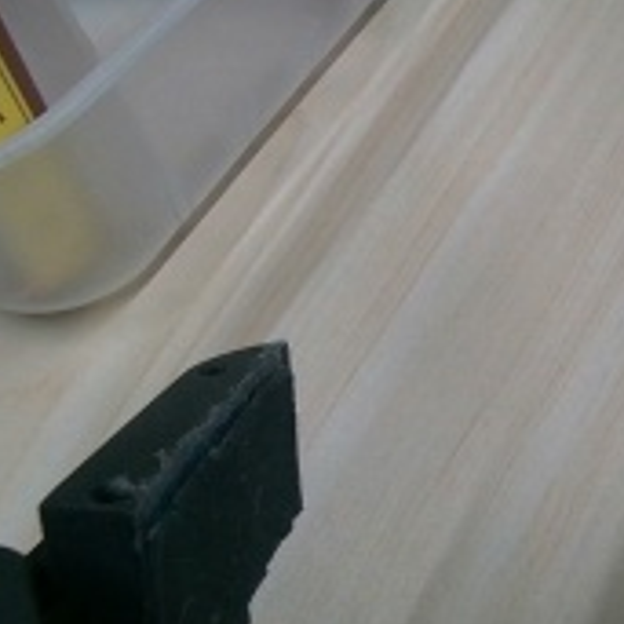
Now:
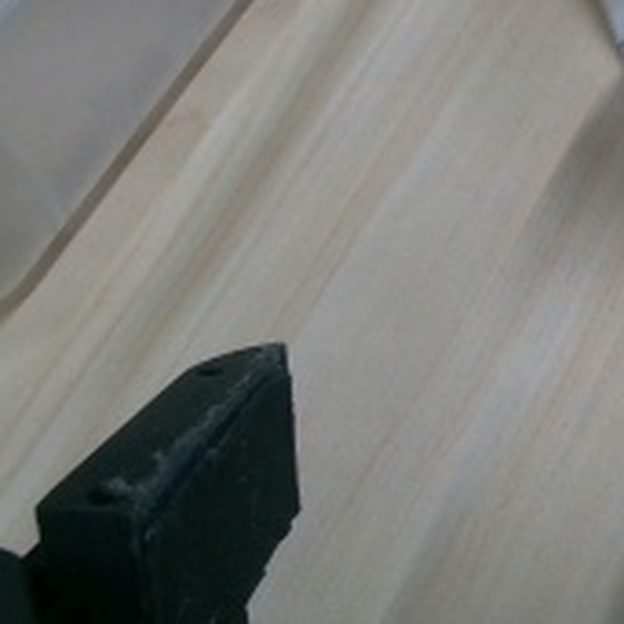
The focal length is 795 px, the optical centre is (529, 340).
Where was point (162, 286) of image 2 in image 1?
[270, 271]
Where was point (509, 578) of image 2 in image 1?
[594, 548]
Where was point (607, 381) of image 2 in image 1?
out of view
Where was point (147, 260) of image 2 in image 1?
[256, 248]
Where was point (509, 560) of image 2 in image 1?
[594, 531]
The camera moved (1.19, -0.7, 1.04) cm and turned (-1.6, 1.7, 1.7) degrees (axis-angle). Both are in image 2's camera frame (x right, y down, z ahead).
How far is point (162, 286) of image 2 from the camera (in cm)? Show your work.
Match in image 1: (270, 271)
Lens distortion: small
Corrected for the turn = (270, 271) rotated by (1.6, -1.7, -1.7) degrees = (241, 256)
Disparity in x = 241 - 162 = 79 px
Pixels from centre = 241 - 529 = -288 px
Depth = (focal length * move right - pixels from centre * move ahead) / disparity = (795 * 1.19 - (-288) * 1.04) / 79 = (946.05 - (-299.52)) / 79 = 1245.57 / 79 = 15.8 cm
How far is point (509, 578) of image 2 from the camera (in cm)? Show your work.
Match in image 1: (594, 548)
Lens distortion: small
Corrected for the turn = (594, 548) rotated by (1.6, -1.7, -1.7) degrees = (576, 522)
Disparity in x = 576 - 509 = 67 px
Pixels from centre = 576 - 529 = 47 px
Depth = (focal length * move right - pixels from centre * move ahead) / disparity = (795 * 1.19 - 47 * 1.04) / 67 = (946.05 - 48.88) / 67 = 897.17 / 67 = 13.4 cm
